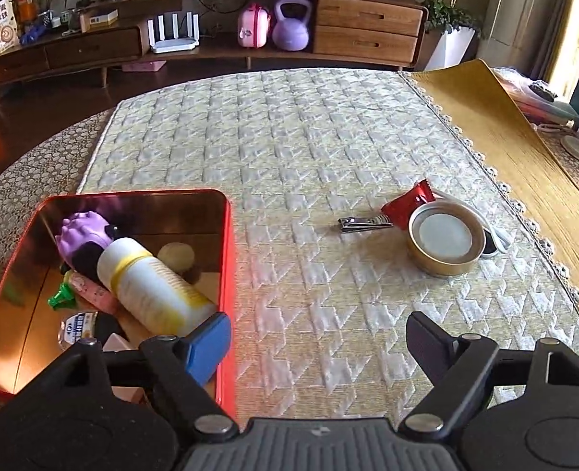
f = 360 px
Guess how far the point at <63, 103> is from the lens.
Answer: 1522 mm.
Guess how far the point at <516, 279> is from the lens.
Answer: 304 mm.
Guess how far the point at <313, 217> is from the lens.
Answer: 352 mm.
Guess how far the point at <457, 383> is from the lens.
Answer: 68 mm.
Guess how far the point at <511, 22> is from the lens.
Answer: 1288 mm.
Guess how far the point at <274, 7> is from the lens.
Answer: 1430 mm.
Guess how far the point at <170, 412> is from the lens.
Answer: I'd say 66 mm.
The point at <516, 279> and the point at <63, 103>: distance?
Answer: Approximately 2005 mm.
